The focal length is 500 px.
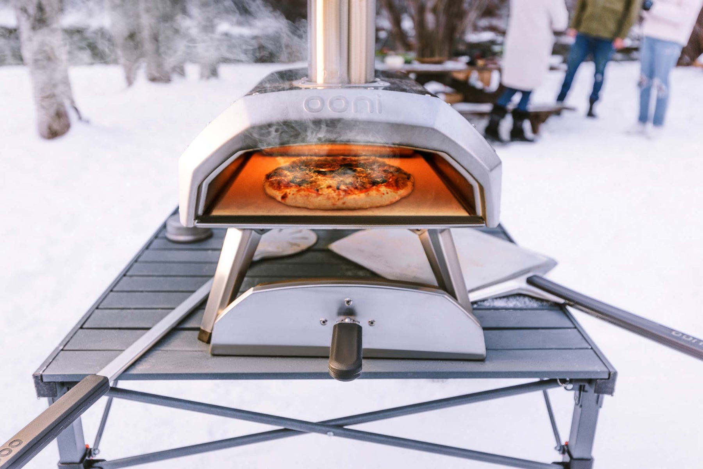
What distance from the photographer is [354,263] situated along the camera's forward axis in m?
1.45

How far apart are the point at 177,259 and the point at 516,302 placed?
0.99 meters

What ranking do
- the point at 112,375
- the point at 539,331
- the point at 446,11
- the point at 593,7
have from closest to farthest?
the point at 112,375 < the point at 539,331 < the point at 593,7 < the point at 446,11

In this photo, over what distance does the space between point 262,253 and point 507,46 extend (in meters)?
3.88

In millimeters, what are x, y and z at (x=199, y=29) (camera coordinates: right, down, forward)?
(-495, -668, 1641)

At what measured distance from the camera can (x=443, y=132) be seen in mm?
865

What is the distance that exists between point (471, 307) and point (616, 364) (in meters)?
1.16

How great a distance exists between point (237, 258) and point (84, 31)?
1584mm

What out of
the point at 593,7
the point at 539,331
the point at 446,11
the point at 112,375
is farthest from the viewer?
the point at 446,11

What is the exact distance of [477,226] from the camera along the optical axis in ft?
3.14

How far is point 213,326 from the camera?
1.05 meters

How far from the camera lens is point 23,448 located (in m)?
0.71

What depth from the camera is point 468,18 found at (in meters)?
7.26

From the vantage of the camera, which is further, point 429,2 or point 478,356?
point 429,2

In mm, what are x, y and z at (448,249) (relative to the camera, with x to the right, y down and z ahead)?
(213, 32, 1099)

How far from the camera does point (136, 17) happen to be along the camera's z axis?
291 centimetres

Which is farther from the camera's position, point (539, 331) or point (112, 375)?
point (539, 331)

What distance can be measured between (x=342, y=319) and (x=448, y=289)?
25 centimetres

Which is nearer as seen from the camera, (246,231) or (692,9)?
(246,231)

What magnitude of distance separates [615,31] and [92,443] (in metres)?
5.52

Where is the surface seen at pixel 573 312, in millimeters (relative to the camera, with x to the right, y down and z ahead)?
(992, 348, 2248)

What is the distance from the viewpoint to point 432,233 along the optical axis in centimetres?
111

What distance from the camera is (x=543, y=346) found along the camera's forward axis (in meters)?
1.11
